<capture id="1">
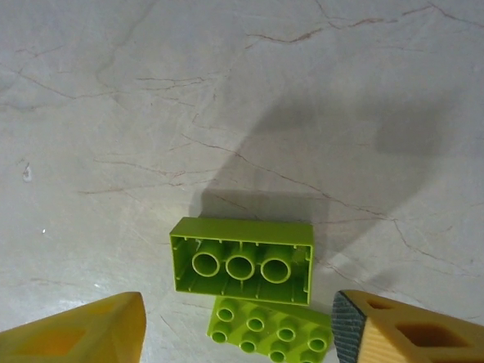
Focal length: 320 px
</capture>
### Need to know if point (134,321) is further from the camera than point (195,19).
no

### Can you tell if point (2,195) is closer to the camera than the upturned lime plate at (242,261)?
no

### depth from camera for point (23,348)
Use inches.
2.4

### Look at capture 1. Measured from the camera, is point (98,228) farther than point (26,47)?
yes

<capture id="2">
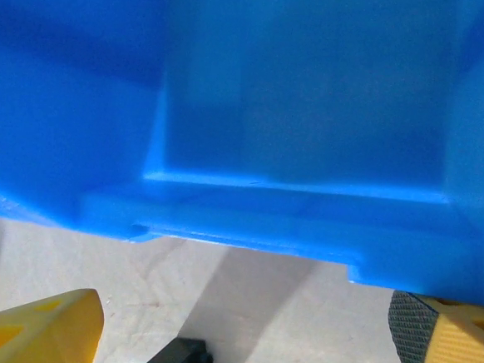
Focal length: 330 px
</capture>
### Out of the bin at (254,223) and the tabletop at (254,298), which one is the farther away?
tabletop

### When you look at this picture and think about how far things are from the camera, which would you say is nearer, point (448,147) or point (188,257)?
point (448,147)

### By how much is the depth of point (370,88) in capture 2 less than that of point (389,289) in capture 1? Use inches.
1.2

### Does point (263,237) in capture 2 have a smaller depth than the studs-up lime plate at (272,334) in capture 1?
yes

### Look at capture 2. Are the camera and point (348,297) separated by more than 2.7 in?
yes

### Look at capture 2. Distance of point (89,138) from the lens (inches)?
4.6

